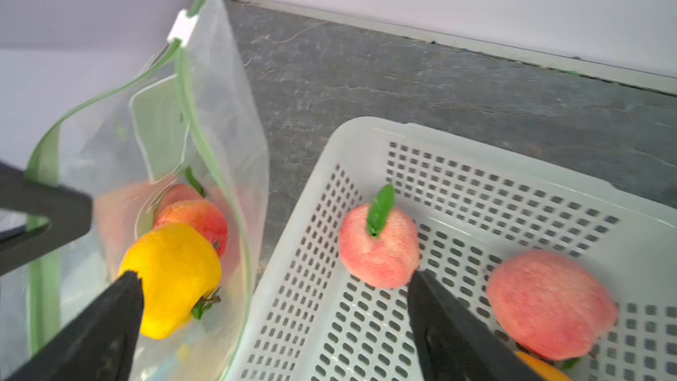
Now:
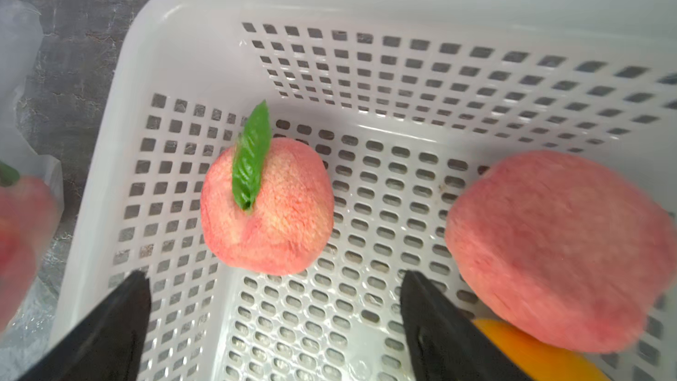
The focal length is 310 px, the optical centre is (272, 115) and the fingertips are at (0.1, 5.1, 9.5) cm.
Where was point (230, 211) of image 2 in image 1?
[364, 234]
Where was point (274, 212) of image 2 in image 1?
[391, 240]
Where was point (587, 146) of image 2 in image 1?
[571, 256]
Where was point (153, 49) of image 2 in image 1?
[343, 142]
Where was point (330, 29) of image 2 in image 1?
[436, 155]
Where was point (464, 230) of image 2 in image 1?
[497, 279]
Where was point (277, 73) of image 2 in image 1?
[392, 172]
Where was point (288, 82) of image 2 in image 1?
[396, 180]
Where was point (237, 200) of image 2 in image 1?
[368, 230]
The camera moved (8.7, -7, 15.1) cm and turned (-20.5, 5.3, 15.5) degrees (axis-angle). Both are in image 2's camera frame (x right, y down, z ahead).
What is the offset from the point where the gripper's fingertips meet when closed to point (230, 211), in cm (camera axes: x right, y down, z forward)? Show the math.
Match in image 1: (364, 234)
Lens distortion: small
With the camera's turn undone = (364, 234) rotated by (20.5, -5.3, -15.5) degrees = (341, 95)
Shift in y = 95 − 211 = -116 px
Pixels from centre = 95 − 115 = -20 px
Depth = (focal length × move down − pixels from centre × move ahead) / shift = (310 × (-7) − (-20) × 15.1) / (-116) = (-2170 − (-302)) / (-116) = -1868 / (-116) = 16.1 cm
Right of the camera ≈ -2.2 cm
Down from the camera ≈ 4.6 cm
Offset = (right, down, depth) − fingertips = (-2.2, 4.6, 16.1) − (0.1, 5.1, 9.5) = (-2.3, -0.5, 6.6) cm
Between the fingers? no
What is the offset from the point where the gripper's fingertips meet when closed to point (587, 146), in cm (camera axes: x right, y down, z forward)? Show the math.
Match in image 1: (571, 256)
Lens distortion: small, but non-square pixels can throw off triangulation
Depth by eye ≈ 14.3 cm
Right of the camera = (x − centre x) × depth / focal length = (587 − 272) × 14.3 / 310 = 14.5 cm
Down from the camera = (y − centre y) × depth / focal length = (146 − 115) × 14.3 / 310 = 1.4 cm
Offset = (right, down, depth) − fingertips = (14.5, 1.4, 14.3) − (0.1, 5.1, 9.5) = (14.4, -3.7, 4.8) cm
Between the fingers? no
